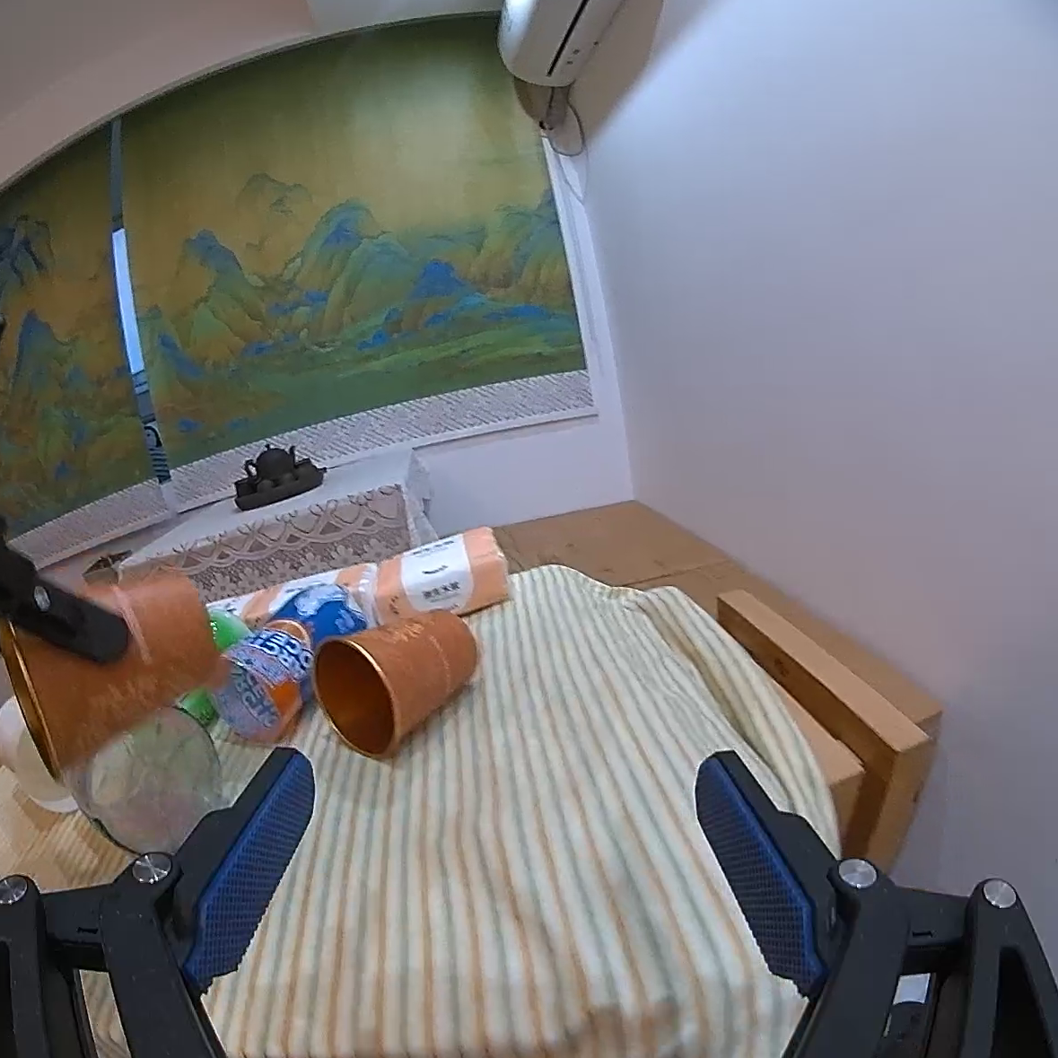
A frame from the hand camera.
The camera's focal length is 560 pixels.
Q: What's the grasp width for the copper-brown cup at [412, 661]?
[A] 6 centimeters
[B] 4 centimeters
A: A
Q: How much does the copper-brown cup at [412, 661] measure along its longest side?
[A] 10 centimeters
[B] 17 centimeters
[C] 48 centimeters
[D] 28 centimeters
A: A
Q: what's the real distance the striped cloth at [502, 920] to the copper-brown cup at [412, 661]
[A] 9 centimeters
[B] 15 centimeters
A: B
